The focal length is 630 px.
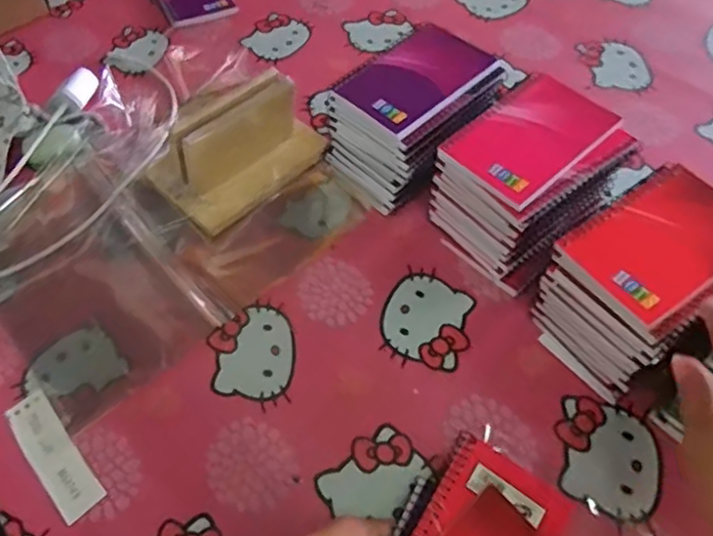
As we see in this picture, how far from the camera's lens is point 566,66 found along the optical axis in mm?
709

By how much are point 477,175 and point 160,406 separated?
0.303 meters

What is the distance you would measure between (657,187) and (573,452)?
0.671 feet

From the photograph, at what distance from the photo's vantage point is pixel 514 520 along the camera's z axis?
16.82 inches

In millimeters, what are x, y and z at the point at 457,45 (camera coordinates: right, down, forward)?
(91, -201, 565)

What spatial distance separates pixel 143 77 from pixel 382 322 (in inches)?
15.76

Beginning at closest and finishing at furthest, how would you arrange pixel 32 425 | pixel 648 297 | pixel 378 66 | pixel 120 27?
1. pixel 648 297
2. pixel 32 425
3. pixel 378 66
4. pixel 120 27

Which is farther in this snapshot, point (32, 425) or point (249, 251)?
point (249, 251)

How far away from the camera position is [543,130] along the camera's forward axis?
50.3cm

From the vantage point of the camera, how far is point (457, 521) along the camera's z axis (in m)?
0.420

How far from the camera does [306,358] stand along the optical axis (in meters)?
0.509

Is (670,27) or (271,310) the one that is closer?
(271,310)

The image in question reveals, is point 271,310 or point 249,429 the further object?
point 271,310

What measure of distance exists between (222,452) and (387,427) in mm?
125

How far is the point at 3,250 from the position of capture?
0.591 m

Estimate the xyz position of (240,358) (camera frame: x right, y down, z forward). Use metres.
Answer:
(-0.095, 0.074, 0.508)

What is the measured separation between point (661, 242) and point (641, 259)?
0.070ft

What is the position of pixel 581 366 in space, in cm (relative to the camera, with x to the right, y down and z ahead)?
(17.4, 7.6, 50.6)

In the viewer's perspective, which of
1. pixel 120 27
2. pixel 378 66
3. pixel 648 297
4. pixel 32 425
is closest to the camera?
pixel 648 297

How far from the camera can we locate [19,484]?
44.8cm

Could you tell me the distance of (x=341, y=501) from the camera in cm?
45.3

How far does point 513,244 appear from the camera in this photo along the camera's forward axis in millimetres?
504

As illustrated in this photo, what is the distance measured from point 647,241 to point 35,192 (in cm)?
52.5
